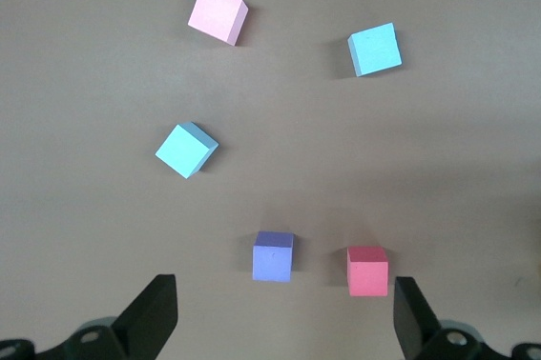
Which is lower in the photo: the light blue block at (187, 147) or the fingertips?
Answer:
the fingertips
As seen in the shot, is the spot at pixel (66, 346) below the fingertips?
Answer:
yes
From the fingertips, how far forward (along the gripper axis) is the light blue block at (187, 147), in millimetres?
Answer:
396 millimetres
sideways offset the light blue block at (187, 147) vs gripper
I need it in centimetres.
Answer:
17.2 centimetres to the left
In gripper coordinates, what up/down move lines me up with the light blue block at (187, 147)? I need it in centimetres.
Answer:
4.5 centimetres up
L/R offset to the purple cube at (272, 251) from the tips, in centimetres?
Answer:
4.7 centimetres to the left
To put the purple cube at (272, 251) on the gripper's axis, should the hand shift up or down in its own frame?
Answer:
down
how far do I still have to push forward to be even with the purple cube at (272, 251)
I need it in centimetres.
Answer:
41.1 centimetres
